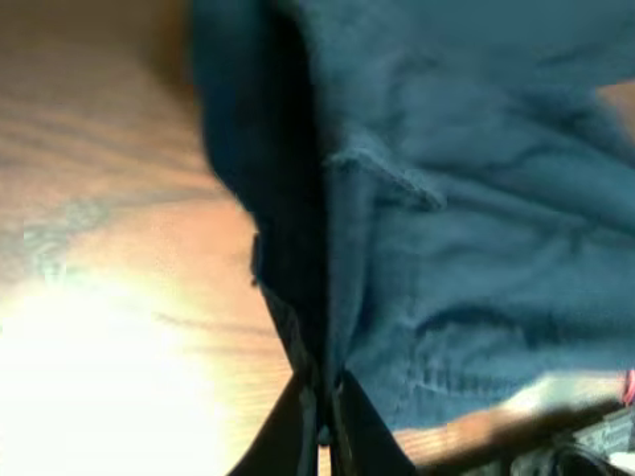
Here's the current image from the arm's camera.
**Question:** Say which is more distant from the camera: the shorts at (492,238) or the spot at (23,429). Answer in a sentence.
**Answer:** The shorts at (492,238) is more distant.

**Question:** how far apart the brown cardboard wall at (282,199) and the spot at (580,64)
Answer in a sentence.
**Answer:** The camera can't see the brown cardboard wall from here.

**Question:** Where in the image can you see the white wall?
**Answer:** There isn't a white wall in this view.

